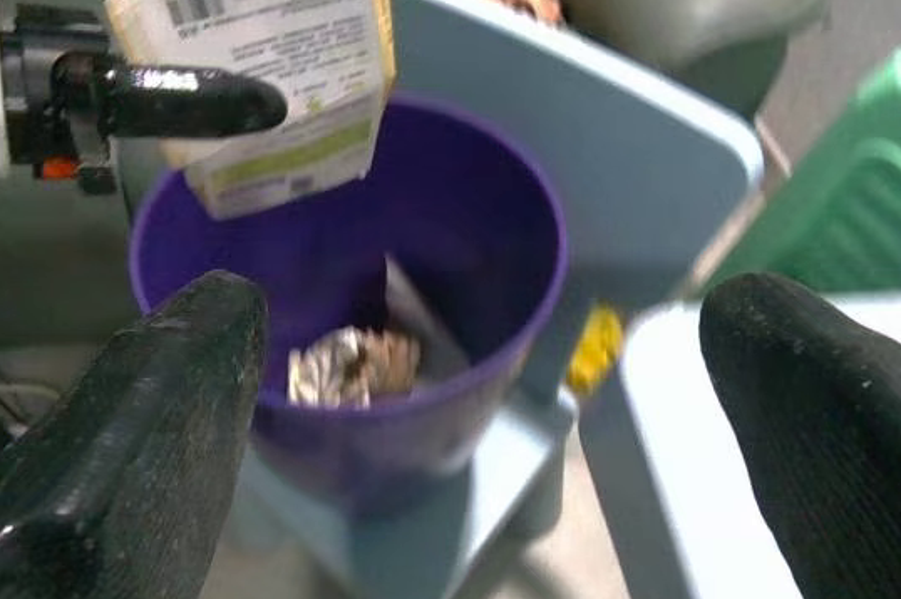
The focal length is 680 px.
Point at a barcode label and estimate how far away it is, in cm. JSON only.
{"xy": [195, 7], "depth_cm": 29.5}
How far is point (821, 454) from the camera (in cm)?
7.3
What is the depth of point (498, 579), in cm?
86.1
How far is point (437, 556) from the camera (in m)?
0.603
